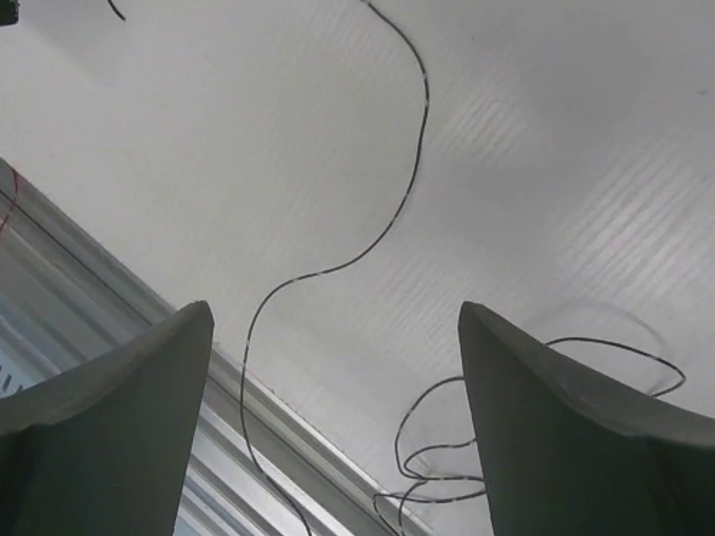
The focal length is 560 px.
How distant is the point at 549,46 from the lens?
254mm

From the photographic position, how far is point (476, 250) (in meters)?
0.285

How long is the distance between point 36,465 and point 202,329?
7.8 centimetres

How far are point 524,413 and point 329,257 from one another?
0.216 meters

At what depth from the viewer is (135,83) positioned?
0.322m

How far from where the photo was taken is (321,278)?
0.316 m

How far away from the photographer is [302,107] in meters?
0.296

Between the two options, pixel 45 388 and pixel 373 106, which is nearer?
pixel 45 388

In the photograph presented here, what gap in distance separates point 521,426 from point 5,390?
44.0 centimetres

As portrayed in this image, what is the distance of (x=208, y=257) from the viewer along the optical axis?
33.5 centimetres

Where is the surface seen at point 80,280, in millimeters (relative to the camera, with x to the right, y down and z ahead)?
(-188, 8, 369)

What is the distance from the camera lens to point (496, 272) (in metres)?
0.284

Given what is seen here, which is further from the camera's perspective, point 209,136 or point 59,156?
point 59,156

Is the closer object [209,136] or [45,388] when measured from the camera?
[45,388]

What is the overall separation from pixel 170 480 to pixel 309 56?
0.234 metres

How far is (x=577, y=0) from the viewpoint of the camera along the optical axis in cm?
24.7

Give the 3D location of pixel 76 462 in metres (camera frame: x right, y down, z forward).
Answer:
(-0.038, 0.026, 0.074)
